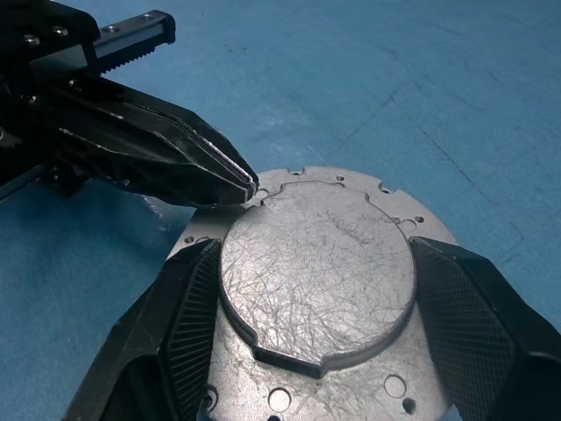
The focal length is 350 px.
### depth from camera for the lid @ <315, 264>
About 9.5 cm

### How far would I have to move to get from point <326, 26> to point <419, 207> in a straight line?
About 20.5 cm

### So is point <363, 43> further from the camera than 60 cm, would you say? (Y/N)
N

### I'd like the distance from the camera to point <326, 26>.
About 26.5 cm

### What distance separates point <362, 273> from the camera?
About 9.3 cm

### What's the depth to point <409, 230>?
About 11.0 cm

